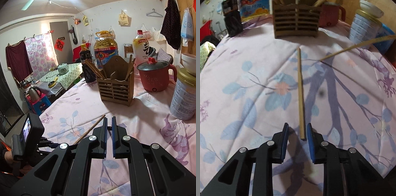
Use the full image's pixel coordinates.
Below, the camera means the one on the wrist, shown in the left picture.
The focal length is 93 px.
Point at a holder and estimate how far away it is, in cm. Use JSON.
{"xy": [116, 90], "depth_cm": 37.5}
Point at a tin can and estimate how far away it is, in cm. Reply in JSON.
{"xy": [187, 96], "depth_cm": 23.3}
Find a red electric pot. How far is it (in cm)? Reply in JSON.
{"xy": [154, 76], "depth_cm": 37.6}
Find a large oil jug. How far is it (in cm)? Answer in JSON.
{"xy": [106, 49], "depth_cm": 54.5}
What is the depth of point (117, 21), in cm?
193.2
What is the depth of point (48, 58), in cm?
203.5
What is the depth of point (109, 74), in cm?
40.8
